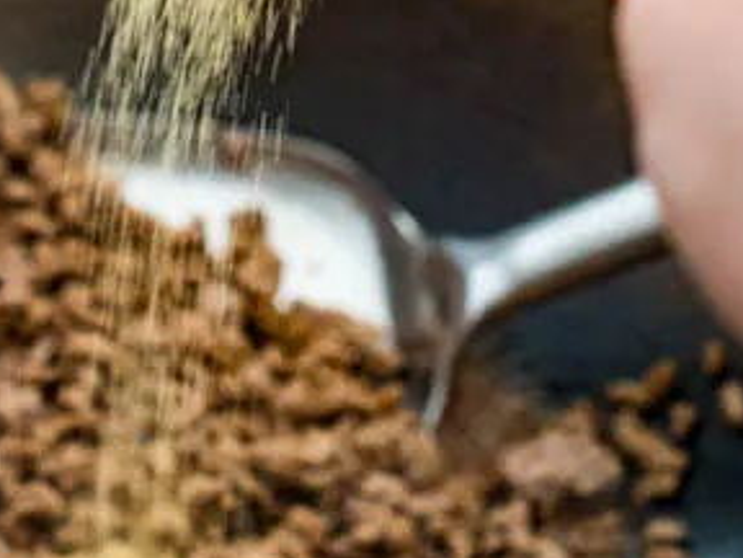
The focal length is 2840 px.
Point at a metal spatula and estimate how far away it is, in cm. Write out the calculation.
Position in the image: (396, 251)
Endpoints: (127, 195), (643, 257)
Apparent size = sqrt((643 - 127)**2 + (257 - 195)**2) = 520 px
Real size ~ 10.4 cm
Depth = focal length * real size / apparent size = 2840 * 10.4 / 520 = 56.8 cm
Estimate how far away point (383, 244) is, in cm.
57.3
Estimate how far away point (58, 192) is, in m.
0.579
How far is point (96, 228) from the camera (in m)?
0.575
